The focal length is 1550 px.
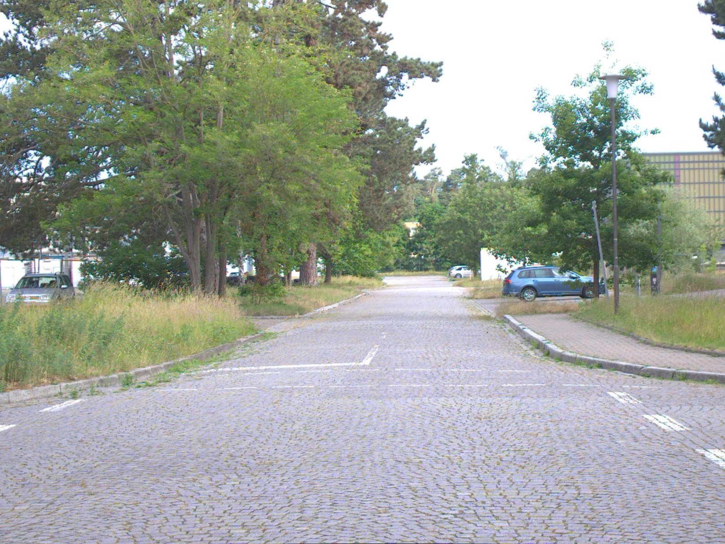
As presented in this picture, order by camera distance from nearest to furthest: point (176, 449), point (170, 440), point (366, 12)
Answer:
point (176, 449), point (170, 440), point (366, 12)

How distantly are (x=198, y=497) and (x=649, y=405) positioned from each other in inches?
293

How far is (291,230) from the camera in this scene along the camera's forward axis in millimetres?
49043

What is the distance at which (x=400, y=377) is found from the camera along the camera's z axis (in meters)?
20.8

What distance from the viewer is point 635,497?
958 cm

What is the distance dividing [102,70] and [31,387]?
30.6m

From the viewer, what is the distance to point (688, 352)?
80.7 ft

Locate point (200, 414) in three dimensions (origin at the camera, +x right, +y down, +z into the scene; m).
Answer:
(-1.64, 1.44, 15.83)

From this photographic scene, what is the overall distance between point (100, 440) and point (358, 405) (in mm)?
3614

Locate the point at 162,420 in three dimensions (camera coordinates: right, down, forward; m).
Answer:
(-1.99, 1.46, 15.49)

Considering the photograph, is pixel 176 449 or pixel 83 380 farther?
pixel 83 380

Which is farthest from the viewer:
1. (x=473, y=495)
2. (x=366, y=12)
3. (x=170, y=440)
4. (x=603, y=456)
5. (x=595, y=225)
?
(x=366, y=12)

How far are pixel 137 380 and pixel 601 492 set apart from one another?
11.3 metres

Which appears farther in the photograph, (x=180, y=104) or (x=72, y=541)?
(x=180, y=104)

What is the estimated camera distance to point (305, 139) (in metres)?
46.7

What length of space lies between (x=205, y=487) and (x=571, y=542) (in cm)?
321

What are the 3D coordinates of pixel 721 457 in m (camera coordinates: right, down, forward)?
(2.67, 1.37, 11.54)

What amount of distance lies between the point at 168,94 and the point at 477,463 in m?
39.4

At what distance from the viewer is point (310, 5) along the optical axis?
57835 millimetres

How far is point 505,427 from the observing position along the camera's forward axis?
14091mm

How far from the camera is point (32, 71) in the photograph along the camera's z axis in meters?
58.6

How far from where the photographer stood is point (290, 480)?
35.0ft
